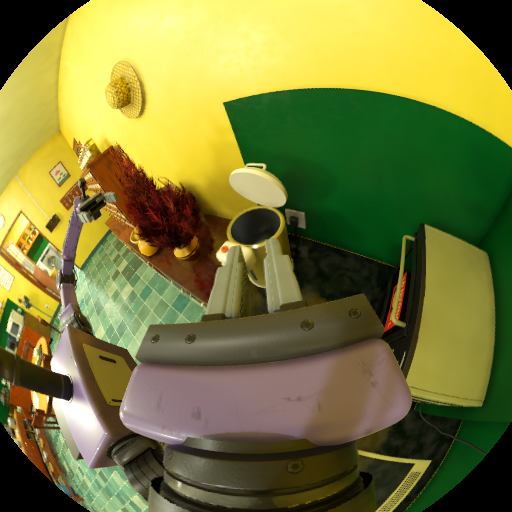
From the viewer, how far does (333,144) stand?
39.4 centimetres

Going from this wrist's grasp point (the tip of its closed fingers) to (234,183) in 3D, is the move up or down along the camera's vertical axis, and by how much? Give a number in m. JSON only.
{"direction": "up", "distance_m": 0.212}

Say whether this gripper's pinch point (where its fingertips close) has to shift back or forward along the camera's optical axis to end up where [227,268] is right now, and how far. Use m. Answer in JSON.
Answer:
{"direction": "back", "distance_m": 0.036}

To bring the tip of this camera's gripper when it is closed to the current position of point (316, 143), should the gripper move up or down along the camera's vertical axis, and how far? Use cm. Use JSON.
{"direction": "up", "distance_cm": 30.9}

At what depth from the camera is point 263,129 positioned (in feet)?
1.52

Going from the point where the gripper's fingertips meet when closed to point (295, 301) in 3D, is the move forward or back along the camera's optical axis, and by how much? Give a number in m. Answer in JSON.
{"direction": "back", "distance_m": 0.074}

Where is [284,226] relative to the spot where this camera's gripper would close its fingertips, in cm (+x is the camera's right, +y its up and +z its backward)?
(8.2, 8.5, -36.5)

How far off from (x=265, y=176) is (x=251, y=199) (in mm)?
163

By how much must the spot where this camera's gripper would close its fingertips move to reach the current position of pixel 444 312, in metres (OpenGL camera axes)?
(0.364, -0.108, -0.054)

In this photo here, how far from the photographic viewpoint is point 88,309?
2.13 metres

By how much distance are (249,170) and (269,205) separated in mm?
166

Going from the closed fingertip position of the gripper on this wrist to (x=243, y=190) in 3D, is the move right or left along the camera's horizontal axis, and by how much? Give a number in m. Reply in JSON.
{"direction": "left", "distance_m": 0.038}

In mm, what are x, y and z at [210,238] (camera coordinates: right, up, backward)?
(-239, 92, -943)

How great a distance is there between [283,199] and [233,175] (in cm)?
15.2

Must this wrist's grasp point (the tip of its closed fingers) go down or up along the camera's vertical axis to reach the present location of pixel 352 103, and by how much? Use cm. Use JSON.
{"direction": "up", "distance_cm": 34.8}

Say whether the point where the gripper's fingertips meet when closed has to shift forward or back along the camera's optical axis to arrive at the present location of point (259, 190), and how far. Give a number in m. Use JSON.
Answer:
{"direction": "forward", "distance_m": 0.337}

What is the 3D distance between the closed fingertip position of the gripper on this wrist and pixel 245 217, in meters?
0.48

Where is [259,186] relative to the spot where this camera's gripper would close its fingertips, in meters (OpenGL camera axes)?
(0.009, 0.187, -0.314)

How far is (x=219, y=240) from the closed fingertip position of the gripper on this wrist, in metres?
0.79

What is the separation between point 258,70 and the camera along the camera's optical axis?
303mm
